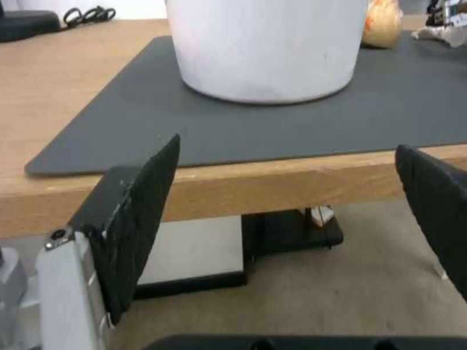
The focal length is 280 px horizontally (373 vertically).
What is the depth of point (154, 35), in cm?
51.1
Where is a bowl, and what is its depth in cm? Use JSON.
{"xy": [265, 19], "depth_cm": 19.8}
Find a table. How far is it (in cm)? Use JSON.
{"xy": [58, 83], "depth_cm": 29.2}
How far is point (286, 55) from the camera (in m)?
0.21
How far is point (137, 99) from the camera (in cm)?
24.7
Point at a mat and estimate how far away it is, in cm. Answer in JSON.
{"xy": [392, 100], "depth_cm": 24.6}
